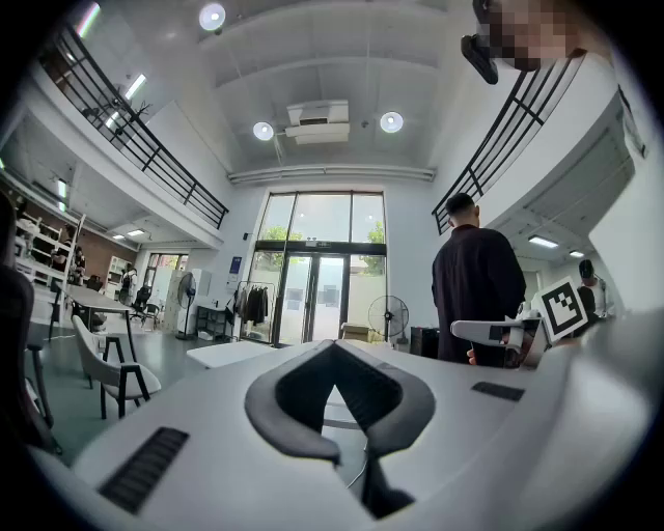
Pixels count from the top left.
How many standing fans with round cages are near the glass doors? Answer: Just one.
How much is the distance from point [366, 151] to the table @ [233, 354] (feet)? Answer: 17.5
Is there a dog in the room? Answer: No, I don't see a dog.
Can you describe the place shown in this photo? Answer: It is a bright, high-ceilinged indoor space with white walls, upper levels behind dark railings, and tall glass doors at the far end. Tables, chairs and a rack of dark clothes stand around the room, and a person in dark clothing is facing away on the right. Part of the gripper, with its dark, curved jaws, fills the foreground.
